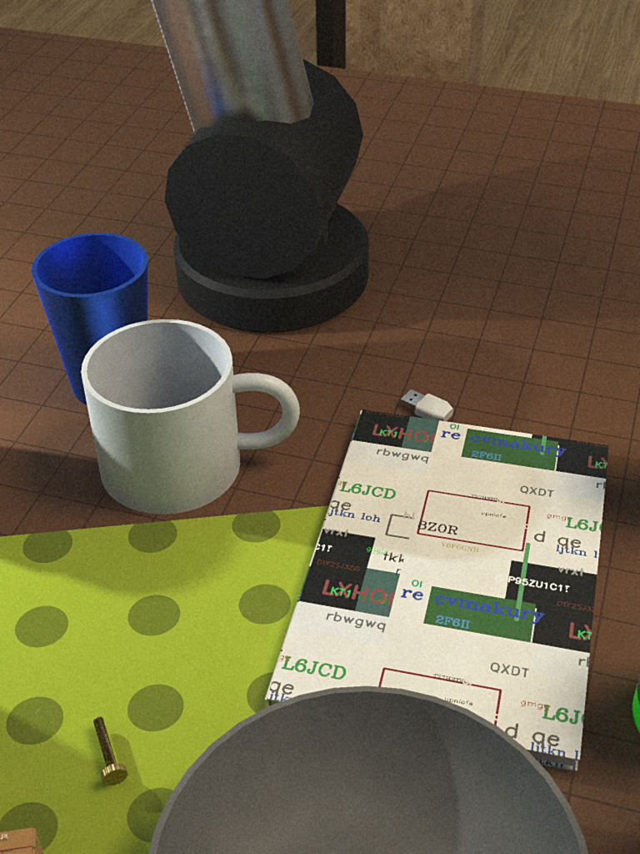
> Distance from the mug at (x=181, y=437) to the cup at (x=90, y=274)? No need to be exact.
16cm.
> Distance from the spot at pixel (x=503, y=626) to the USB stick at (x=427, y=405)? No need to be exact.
18cm.
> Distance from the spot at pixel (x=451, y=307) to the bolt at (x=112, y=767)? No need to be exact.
42cm.
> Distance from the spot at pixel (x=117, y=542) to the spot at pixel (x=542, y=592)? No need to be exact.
23cm.
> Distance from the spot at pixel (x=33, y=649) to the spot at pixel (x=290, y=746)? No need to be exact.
16cm.
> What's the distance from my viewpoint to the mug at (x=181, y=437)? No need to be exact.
65cm.
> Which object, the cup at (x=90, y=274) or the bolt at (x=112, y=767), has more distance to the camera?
The cup.
